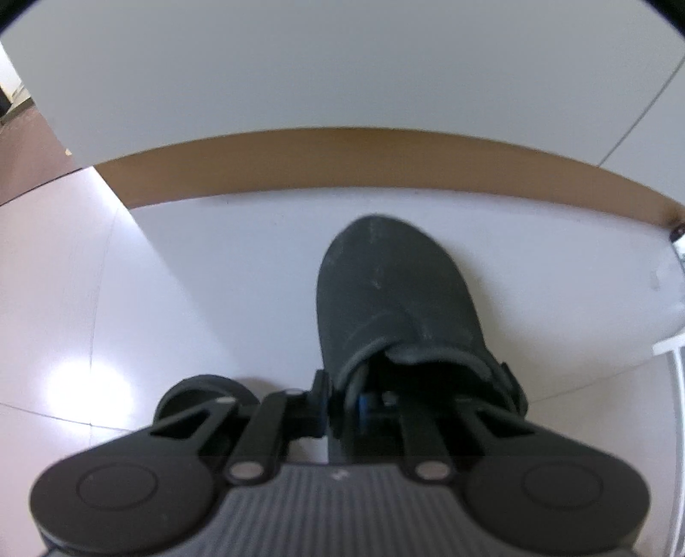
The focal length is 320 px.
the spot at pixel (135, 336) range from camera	24.6cm.
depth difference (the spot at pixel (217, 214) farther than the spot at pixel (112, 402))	6.4cm.
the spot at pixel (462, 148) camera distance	23.1cm.
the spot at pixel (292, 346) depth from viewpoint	25.2cm.
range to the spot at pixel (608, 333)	26.8cm.
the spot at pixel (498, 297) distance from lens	27.5cm.
